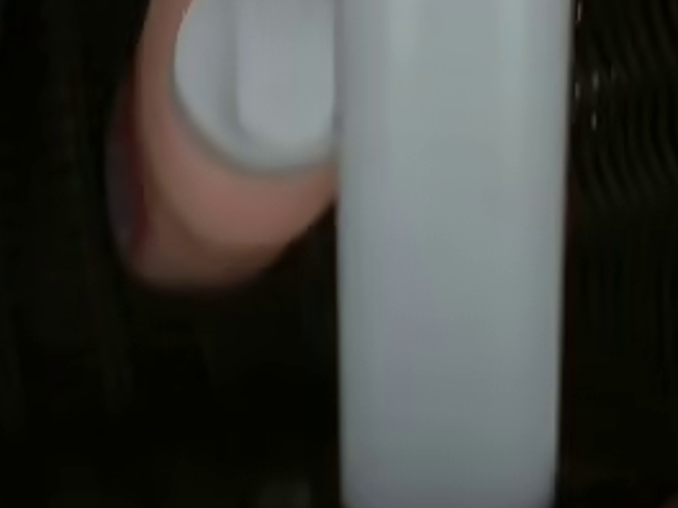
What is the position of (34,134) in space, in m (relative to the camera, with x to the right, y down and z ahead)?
(-0.060, -0.024, 0.310)

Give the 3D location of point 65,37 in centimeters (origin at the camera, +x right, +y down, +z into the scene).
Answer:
(-5.5, -4.3, 31.3)

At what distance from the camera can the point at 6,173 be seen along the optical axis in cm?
30.9

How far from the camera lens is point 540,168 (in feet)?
0.374

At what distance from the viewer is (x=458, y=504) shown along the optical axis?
120mm

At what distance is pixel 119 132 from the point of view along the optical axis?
0.986 ft

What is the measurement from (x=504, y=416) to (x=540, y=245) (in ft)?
0.044

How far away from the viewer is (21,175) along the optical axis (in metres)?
0.309

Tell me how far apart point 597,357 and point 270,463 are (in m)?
0.063

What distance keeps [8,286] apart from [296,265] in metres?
0.056

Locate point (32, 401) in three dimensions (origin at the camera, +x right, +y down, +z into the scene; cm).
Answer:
(-5.8, 2.8, 30.4)

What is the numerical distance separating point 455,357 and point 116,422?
0.630 feet

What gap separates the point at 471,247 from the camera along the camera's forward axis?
11.4cm

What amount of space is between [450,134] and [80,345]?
20.5 centimetres

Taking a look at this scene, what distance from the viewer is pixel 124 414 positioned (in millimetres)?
302

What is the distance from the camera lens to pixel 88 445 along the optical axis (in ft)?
0.966

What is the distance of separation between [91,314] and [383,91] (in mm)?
203

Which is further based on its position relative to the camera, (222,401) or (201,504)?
(222,401)

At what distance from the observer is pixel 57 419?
0.990ft
